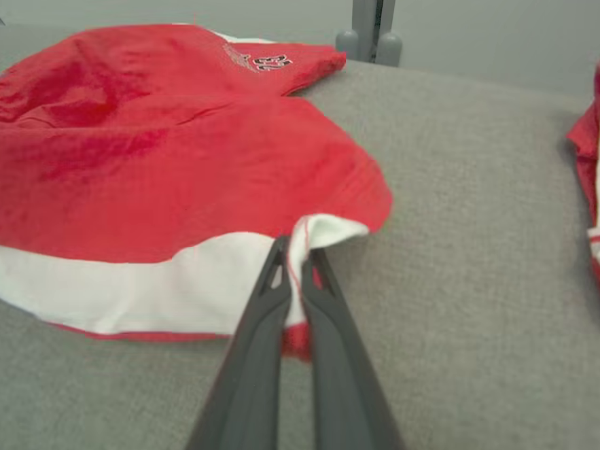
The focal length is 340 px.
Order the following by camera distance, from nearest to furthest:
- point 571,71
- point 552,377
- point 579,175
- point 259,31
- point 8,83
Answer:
point 552,377 → point 579,175 → point 8,83 → point 571,71 → point 259,31

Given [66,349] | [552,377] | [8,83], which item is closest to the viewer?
[552,377]

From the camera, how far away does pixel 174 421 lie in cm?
14.6

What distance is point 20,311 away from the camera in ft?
0.587

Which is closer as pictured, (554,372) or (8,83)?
(554,372)

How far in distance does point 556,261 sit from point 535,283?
2.0 cm

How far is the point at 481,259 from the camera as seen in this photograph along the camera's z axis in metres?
0.176

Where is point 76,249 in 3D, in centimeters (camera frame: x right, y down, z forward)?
(-11.2, 1.2, 16.5)

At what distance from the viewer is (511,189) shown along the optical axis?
7.96 inches

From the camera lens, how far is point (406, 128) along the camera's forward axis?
0.239m

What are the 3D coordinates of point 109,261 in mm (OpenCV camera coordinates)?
(-94, 18, 162)

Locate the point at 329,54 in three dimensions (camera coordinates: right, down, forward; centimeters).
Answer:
(2.5, -14.7, 28.4)

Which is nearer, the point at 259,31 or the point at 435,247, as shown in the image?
the point at 435,247

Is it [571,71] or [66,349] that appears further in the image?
[571,71]

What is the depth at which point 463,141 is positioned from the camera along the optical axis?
0.751 feet

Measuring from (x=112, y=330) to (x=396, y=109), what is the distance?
0.233 metres

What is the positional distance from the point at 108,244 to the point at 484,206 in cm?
20.9

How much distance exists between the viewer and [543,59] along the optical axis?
466mm

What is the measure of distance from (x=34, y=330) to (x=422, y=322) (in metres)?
0.201

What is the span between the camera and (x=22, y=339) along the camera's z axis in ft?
0.560

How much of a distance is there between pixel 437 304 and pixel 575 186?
126 mm

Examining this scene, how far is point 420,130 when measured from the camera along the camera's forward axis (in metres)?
0.237

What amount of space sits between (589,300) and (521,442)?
79 millimetres
